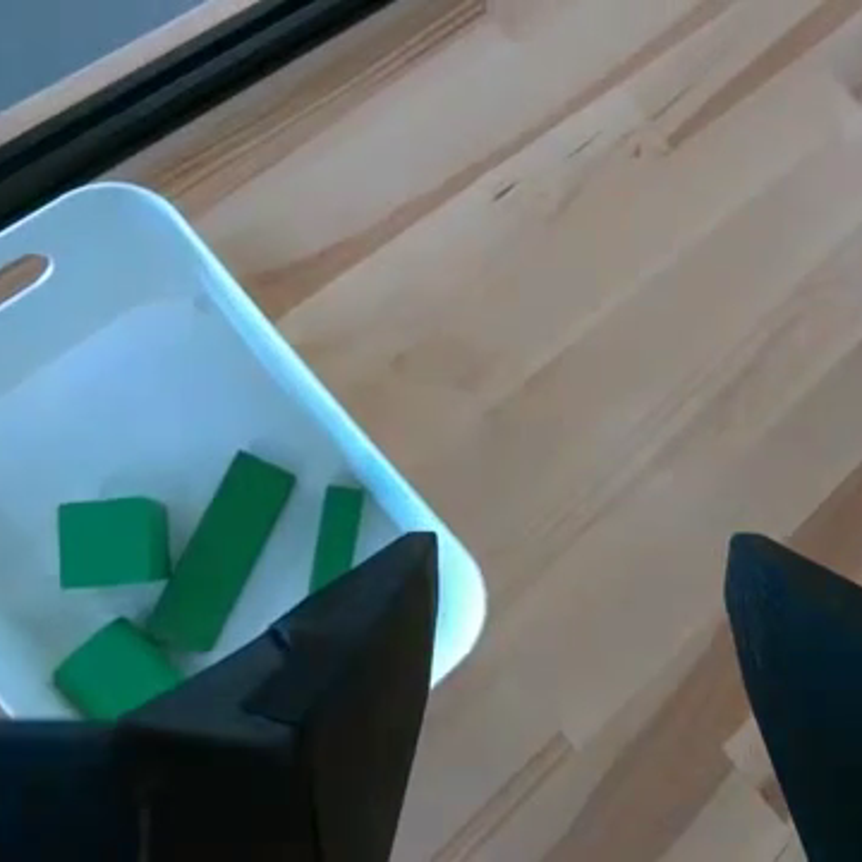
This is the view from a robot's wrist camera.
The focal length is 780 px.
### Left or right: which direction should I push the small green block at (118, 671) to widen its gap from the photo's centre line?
Left.

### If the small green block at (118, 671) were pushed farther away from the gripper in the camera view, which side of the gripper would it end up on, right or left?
Left.

